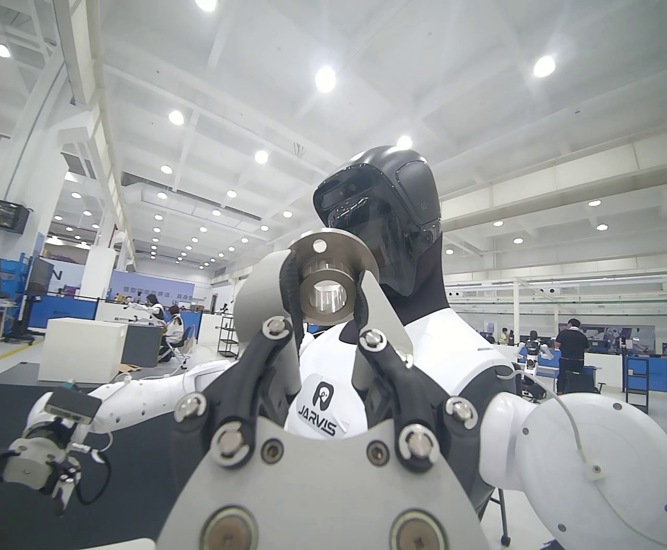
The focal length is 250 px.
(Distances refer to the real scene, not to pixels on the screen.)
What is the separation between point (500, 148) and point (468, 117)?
0.976m

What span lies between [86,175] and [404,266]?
7.775 m

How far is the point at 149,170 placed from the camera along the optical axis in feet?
18.896

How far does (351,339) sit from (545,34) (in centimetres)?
486.5

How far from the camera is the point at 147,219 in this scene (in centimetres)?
678.8

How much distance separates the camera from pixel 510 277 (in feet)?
22.284

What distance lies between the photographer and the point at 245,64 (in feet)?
11.430

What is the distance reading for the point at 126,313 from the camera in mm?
4317

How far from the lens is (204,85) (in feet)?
12.194

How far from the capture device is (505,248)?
681.7 centimetres

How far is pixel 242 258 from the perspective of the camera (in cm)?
771.8

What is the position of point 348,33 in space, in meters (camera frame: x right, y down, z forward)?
(0.300, -3.207, 3.077)

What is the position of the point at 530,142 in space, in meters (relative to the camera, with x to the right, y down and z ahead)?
(3.677, -2.426, 4.213)

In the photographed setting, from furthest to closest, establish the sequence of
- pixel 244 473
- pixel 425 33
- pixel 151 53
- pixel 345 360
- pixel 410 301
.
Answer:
pixel 151 53 > pixel 425 33 > pixel 410 301 > pixel 345 360 > pixel 244 473

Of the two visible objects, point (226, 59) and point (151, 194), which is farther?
point (151, 194)

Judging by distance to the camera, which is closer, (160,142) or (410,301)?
(410,301)

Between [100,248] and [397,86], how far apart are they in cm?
724.3
